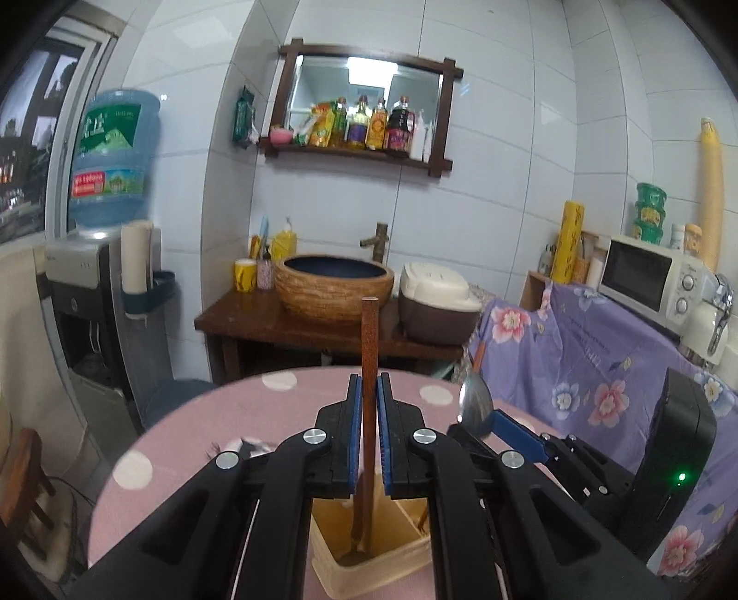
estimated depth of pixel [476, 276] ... 121 centimeters.
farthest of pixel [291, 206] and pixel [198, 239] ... Pixel [291, 206].
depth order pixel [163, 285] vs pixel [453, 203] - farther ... Pixel [453, 203].
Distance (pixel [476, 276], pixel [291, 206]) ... 85 centimeters.
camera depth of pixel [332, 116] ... 86 centimeters.
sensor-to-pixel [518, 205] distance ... 110 centimeters.
